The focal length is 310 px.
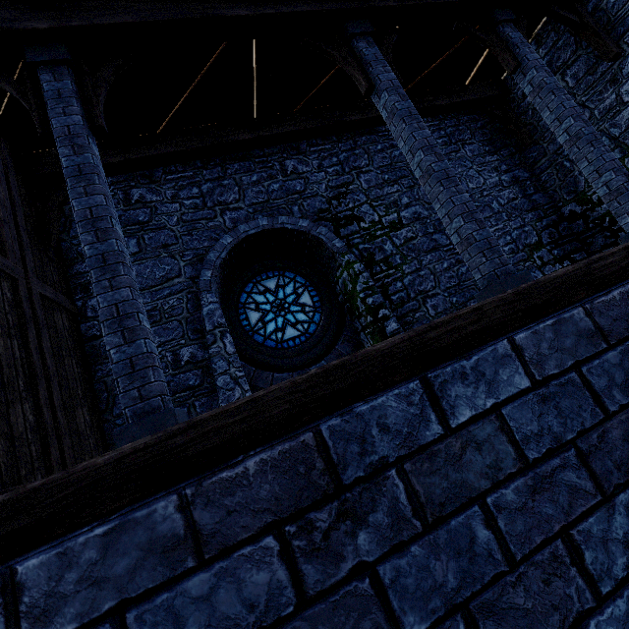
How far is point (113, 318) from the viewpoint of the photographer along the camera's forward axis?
323 cm

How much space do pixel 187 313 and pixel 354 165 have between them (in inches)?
216

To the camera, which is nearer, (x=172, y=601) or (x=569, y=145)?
(x=172, y=601)

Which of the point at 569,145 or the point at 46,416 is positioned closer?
the point at 46,416

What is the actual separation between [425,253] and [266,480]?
7.52 meters

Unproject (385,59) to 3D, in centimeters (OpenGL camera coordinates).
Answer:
(123, 439, -541)

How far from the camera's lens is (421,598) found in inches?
31.9

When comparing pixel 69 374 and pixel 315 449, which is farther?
pixel 69 374

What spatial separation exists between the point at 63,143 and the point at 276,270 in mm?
4799

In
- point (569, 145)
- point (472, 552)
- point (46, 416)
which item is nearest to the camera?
point (472, 552)

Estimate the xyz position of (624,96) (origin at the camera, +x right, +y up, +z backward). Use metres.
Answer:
(6.68, 4.69, -6.77)

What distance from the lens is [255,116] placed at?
6.93m

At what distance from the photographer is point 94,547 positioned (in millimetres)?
731

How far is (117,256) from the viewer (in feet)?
11.3

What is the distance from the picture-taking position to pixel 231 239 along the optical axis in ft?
22.0

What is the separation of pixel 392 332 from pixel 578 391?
5.44m

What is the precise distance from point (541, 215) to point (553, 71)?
3424 mm

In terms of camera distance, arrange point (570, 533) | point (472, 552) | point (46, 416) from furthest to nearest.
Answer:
point (46, 416)
point (570, 533)
point (472, 552)

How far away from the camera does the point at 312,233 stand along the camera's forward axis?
7082 mm

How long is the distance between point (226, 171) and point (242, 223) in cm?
144

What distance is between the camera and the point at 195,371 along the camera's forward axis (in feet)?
19.1

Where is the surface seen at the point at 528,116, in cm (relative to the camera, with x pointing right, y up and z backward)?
(586, 543, -862)

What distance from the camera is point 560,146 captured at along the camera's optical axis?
8.16 m
